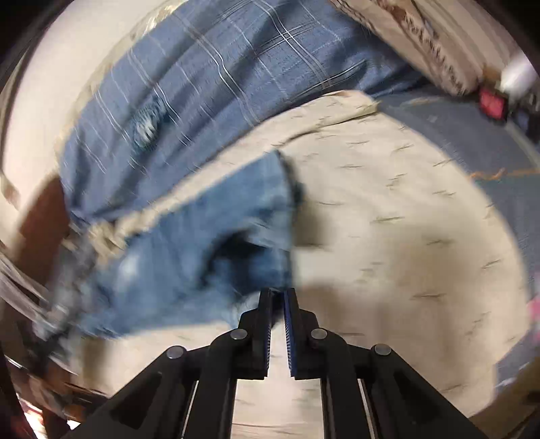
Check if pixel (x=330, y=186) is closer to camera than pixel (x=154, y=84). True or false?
true
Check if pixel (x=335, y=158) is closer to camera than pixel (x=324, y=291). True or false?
false
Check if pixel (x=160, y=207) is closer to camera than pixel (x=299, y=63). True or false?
false
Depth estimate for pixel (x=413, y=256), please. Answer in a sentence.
Relative to the camera, pixel (x=413, y=256) sits at a depth of 14.8cm.
